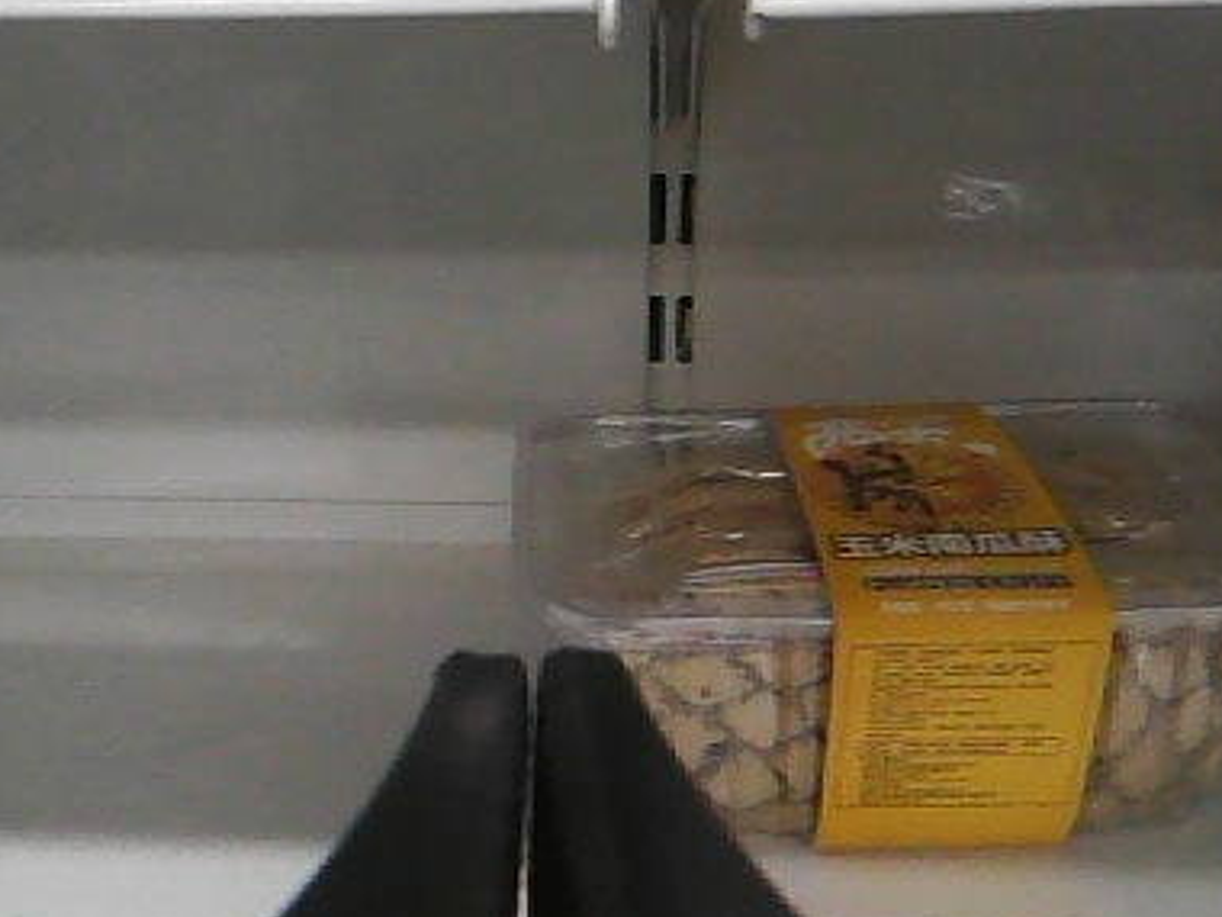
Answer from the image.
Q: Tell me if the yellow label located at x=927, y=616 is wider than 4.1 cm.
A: yes
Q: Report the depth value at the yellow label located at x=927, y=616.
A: 16.6 in
